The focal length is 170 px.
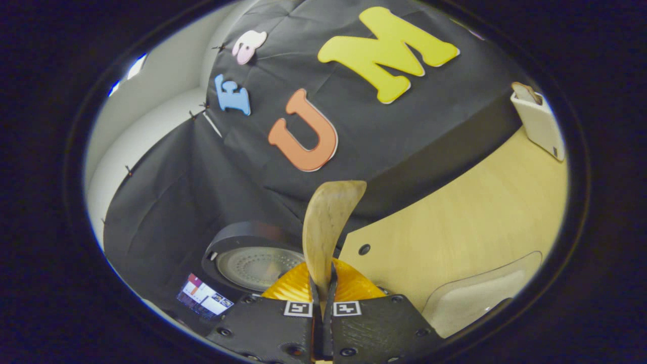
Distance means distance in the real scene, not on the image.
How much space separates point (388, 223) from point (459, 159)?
0.381 metres

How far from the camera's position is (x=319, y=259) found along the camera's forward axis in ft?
0.308

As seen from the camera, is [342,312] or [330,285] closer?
[342,312]

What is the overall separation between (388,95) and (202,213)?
109.9cm

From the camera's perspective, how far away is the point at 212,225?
833 millimetres

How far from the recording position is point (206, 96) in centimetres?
68.3

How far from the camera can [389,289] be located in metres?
0.358

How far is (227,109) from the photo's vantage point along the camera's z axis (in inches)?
27.31

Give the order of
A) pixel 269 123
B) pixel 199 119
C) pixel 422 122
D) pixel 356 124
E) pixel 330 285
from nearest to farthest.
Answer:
1. pixel 330 285
2. pixel 422 122
3. pixel 356 124
4. pixel 269 123
5. pixel 199 119

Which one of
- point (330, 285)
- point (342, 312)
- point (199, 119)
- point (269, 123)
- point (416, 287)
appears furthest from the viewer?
point (199, 119)

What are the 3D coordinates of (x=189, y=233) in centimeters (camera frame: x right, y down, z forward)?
(-90.7, 28.2, 84.4)

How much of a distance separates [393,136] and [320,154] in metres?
0.303

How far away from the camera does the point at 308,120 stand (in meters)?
0.567

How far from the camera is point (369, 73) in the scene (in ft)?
1.133

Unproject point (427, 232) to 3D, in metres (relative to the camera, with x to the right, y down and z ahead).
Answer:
(0.310, 0.116, 0.405)

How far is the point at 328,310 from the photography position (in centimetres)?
6.9

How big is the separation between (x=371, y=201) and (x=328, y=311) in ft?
2.181

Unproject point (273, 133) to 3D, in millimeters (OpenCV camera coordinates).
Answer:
(-216, -329, 685)

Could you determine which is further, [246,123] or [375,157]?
[246,123]

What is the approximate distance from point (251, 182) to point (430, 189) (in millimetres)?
924

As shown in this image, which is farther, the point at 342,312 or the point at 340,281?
the point at 340,281

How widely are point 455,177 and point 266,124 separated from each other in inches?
32.12

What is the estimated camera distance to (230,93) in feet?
1.984
